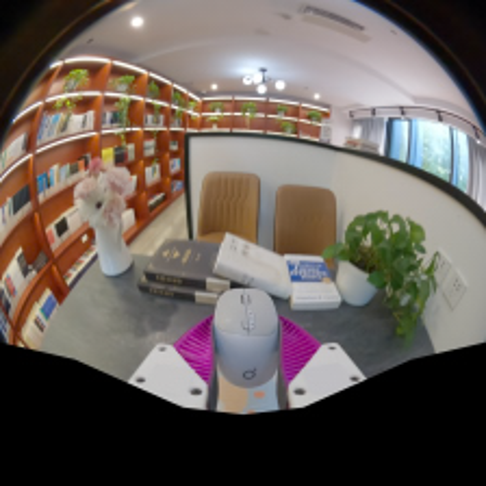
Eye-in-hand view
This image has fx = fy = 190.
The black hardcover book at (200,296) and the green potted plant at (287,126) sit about 463.8cm from each other.
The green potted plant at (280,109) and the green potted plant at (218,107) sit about 152.4cm from each other.
